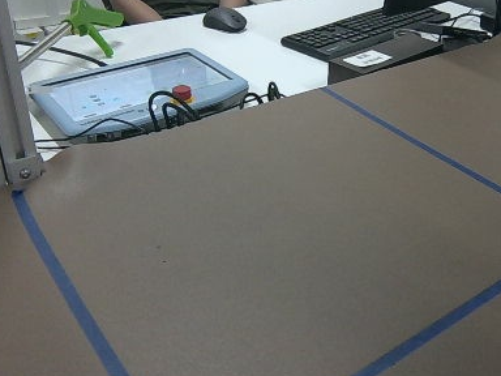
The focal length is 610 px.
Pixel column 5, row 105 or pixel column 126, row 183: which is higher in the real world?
pixel column 5, row 105
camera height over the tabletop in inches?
13.4 inches
